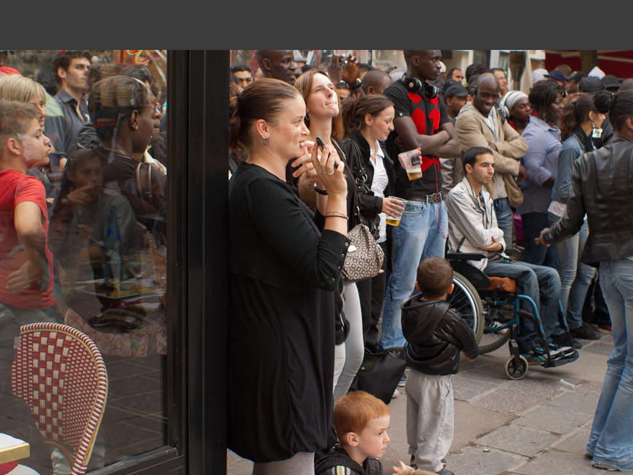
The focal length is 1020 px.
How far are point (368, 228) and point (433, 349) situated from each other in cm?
49

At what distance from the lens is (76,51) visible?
3.06 m

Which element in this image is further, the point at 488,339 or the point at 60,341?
the point at 488,339

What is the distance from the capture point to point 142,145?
3.08m

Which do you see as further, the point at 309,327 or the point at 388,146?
the point at 388,146

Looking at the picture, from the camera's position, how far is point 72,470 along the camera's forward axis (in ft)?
10.5

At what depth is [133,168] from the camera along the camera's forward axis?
309cm

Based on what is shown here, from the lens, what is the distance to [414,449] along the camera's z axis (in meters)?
3.48

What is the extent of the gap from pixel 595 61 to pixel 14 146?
2.00 m

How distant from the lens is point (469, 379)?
364cm

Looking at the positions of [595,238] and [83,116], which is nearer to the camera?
[83,116]

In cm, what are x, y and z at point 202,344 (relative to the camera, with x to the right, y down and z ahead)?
(-35, 33, 315)

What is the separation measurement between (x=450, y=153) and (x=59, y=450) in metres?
2.17

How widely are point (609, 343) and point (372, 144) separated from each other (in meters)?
1.26

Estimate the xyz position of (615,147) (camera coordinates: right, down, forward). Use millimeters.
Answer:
(1092, -328, 3692)

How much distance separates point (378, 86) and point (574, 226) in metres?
0.99

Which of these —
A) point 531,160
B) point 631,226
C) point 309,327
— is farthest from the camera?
point 531,160

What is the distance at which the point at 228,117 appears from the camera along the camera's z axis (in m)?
3.13

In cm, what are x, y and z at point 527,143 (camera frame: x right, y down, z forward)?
(95, -42, 455)

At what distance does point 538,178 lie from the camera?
4281 mm

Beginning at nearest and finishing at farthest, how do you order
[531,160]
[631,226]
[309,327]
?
[309,327], [631,226], [531,160]

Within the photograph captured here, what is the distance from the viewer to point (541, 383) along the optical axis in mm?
3771

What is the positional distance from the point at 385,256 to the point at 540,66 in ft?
3.18
